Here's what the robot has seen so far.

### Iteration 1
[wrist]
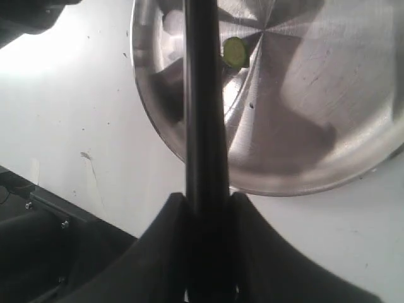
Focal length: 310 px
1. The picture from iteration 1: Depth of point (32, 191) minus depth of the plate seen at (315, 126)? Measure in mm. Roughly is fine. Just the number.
192

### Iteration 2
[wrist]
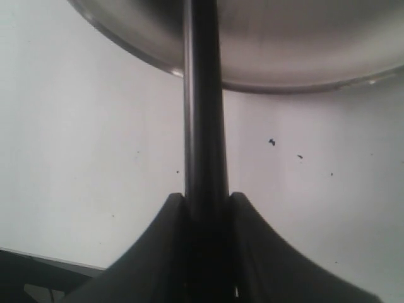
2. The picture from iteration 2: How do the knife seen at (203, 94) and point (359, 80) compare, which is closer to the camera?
knife seen at (203, 94)
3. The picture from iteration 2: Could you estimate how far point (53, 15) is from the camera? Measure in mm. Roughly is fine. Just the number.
167
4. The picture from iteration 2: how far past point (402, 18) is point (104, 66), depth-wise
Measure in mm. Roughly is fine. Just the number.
29
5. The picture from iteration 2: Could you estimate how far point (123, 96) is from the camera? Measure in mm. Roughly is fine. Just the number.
162
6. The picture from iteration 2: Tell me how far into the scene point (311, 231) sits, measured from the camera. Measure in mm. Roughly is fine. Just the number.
149
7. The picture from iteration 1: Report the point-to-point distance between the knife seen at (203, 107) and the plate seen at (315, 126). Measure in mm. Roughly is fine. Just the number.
154
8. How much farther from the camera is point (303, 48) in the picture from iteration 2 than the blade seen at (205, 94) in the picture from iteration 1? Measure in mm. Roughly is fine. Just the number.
27
